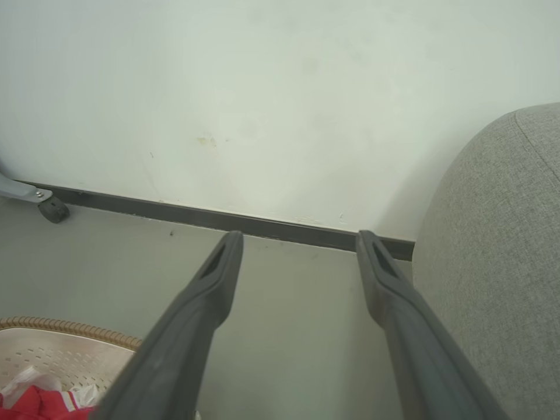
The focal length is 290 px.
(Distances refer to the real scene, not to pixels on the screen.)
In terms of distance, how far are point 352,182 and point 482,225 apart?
0.25 metres

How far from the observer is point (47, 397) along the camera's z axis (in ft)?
1.17

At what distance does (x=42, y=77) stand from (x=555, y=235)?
2.385 ft

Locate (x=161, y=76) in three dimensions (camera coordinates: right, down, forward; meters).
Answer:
(-0.172, -0.196, 0.452)

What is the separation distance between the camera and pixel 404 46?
0.32 meters

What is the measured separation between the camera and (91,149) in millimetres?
608

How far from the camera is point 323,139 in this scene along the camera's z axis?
419mm

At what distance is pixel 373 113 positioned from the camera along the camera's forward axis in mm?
371

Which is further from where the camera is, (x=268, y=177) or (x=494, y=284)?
(x=268, y=177)

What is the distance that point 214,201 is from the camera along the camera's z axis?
22.90 inches

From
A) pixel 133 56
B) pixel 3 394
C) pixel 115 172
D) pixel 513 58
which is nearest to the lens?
pixel 513 58

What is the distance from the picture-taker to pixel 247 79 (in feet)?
1.33

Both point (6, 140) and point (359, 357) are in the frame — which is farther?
point (6, 140)

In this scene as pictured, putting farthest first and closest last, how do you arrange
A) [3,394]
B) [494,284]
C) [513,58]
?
[3,394] → [513,58] → [494,284]

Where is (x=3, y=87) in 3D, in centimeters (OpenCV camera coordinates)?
(-52.1, -23.1, 58.5)

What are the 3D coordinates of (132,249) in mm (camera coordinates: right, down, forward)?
(-298, 81, 607)

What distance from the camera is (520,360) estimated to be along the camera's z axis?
0.13m

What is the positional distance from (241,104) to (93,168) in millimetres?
402

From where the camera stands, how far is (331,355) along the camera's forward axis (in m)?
0.39

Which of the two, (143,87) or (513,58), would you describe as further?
(143,87)

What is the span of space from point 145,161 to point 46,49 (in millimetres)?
218

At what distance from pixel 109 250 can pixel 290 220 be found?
1.239 feet

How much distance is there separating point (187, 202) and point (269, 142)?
246 mm
